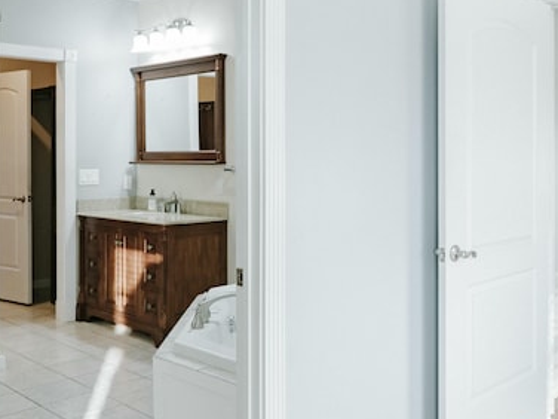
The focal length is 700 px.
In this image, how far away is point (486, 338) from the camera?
2.91 m

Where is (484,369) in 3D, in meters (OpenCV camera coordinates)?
(0.87, 0.67, 2.91)

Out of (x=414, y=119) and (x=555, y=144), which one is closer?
(x=414, y=119)

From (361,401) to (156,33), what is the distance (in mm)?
3976

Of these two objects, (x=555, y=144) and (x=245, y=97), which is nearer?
(x=245, y=97)

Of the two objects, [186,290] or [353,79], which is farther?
[186,290]

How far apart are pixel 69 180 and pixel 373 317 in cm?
378

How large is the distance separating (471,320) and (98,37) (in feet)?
13.8

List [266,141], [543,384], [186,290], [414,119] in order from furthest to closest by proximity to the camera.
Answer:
[186,290] → [543,384] → [414,119] → [266,141]

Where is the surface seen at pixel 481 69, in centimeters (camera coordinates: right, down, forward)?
(83, -58, 280)

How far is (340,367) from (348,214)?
0.54 metres

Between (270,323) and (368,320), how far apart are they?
1.70 ft

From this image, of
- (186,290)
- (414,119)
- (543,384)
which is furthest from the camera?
(186,290)

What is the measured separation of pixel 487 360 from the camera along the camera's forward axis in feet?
9.59

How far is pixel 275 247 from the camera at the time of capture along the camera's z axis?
222 cm

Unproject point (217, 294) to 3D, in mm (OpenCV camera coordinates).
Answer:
(-281, 395, 3320)

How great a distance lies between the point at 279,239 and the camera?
2.23 metres

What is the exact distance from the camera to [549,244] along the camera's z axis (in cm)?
327

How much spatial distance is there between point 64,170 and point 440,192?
12.5 ft

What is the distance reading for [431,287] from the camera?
2.86m

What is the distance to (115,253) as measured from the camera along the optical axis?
17.9 feet

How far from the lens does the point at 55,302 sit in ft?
21.3

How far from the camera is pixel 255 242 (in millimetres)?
2218
